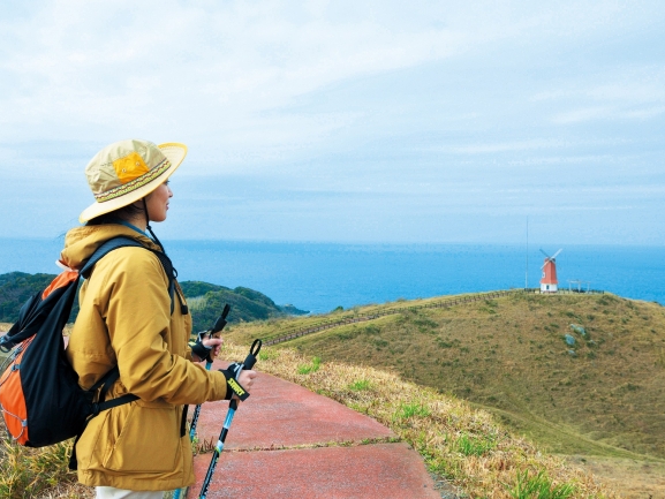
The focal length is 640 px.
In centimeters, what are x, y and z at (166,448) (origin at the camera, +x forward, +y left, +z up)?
(253, 66, -79)

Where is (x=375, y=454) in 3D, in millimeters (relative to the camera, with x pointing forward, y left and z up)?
(4863, -326, -1570)

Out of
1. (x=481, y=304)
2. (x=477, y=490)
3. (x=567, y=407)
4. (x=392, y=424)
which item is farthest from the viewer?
(x=481, y=304)

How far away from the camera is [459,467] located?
4601 millimetres

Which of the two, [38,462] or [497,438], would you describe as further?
[497,438]

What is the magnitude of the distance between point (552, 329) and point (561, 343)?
2.10 m

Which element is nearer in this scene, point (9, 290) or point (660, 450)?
point (660, 450)

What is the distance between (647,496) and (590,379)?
29.0 meters

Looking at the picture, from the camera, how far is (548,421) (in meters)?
29.3

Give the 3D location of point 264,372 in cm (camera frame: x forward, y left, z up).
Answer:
(844, 90, -164)

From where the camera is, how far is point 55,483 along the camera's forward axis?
14.6ft

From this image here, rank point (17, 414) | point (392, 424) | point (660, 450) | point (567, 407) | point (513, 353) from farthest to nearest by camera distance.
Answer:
point (513, 353) > point (567, 407) > point (660, 450) > point (392, 424) > point (17, 414)

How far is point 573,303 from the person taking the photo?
48858 millimetres

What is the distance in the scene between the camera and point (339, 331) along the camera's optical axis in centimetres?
3747

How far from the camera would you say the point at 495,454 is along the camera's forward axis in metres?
5.01

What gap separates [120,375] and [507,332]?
41.3 metres

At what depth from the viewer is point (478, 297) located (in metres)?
51.1

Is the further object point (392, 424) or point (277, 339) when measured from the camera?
point (277, 339)

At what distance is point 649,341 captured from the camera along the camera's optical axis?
139ft

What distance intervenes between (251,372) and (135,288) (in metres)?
0.68

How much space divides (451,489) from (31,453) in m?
3.27

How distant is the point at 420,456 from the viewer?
4835mm

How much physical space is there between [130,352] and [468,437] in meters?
3.91
